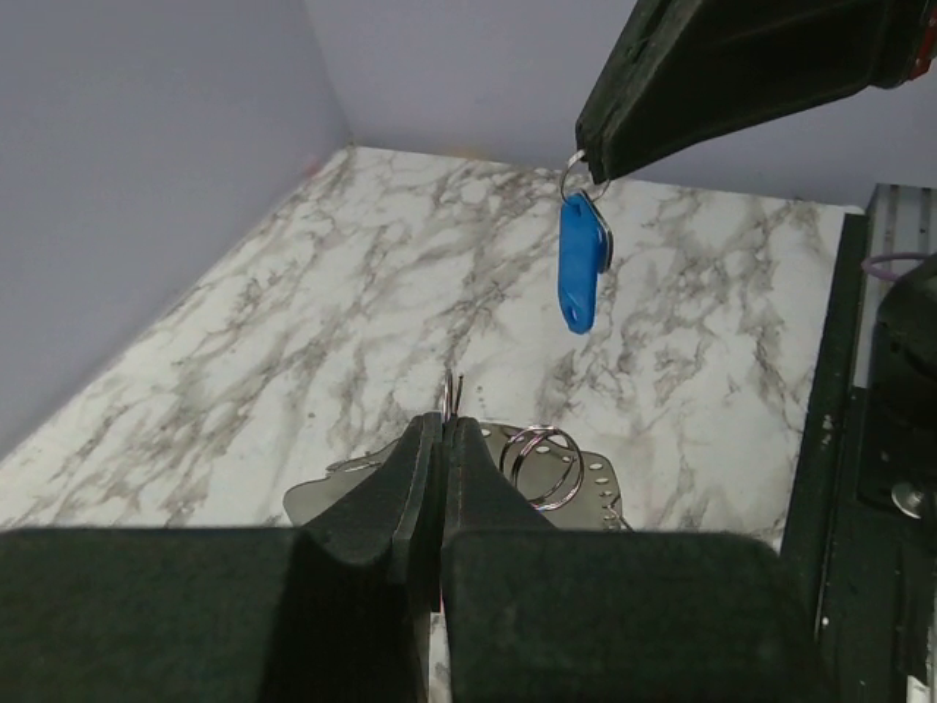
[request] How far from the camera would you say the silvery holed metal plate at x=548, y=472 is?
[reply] 163 millimetres.
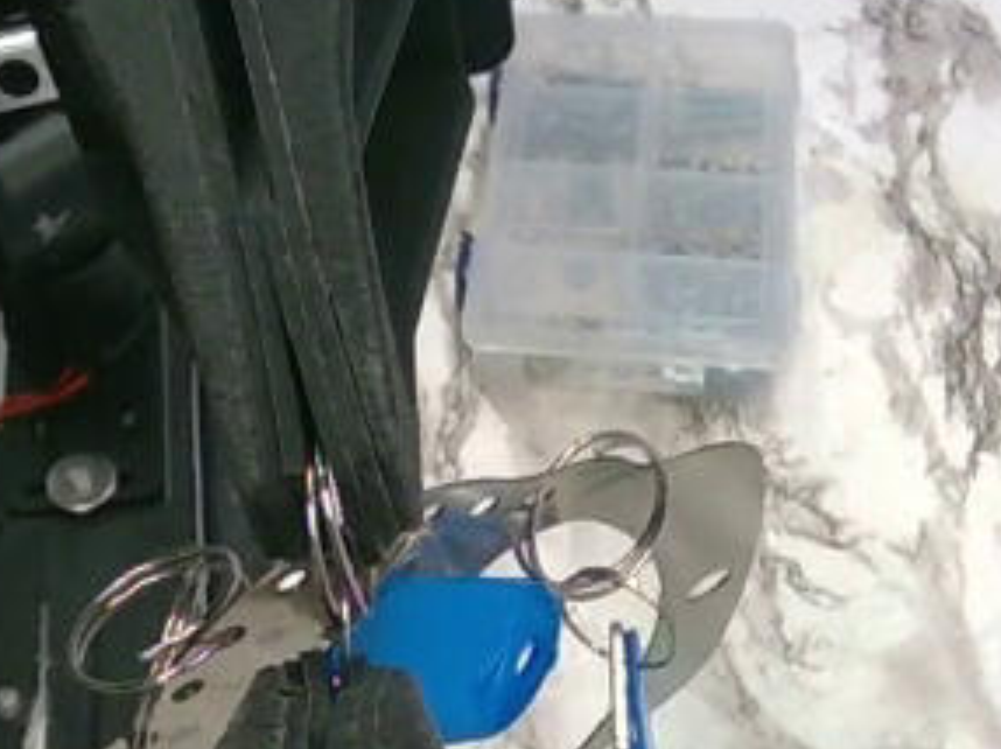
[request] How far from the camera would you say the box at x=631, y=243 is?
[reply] 594 millimetres.
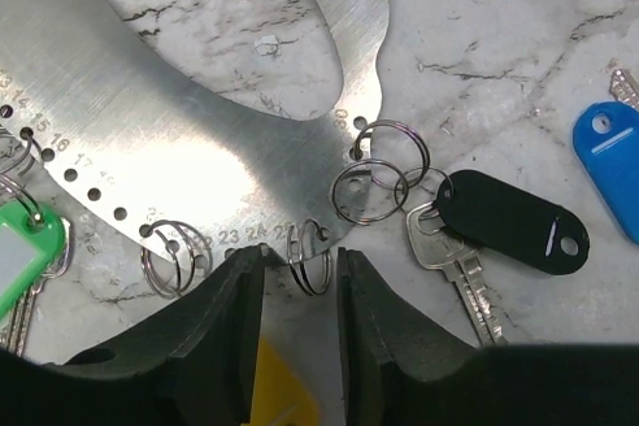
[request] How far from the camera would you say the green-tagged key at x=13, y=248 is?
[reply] 157 millimetres.
